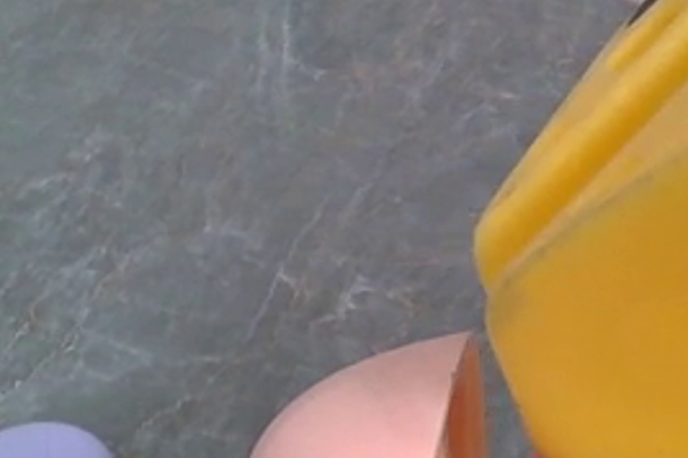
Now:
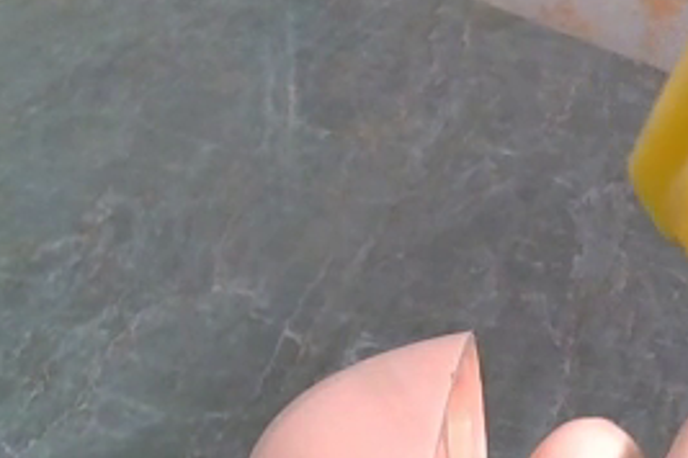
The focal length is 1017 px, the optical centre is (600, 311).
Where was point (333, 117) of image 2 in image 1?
[329, 56]
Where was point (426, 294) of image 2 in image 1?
[424, 238]
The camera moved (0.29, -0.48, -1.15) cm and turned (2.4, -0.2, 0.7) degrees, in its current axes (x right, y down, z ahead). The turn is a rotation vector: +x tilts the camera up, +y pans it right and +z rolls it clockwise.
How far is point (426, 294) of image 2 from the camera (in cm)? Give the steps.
In image 1: (424, 238)
Lens distortion: small
With the camera's turn undone = (424, 238) rotated by (-2.4, 0.2, -0.7) degrees = (427, 283)
Shift in y = 283 - 294 = -11 px
Pixels from centre = 283 - 311 = -28 px
Depth = (focal length * move down - pixels from centre * move ahead) / shift = (1017 * (-0.48) - (-28) * (-1.15)) / (-11) = (-488.16 - 32.2) / (-11) = -520.36 / (-11) = 47.3 cm
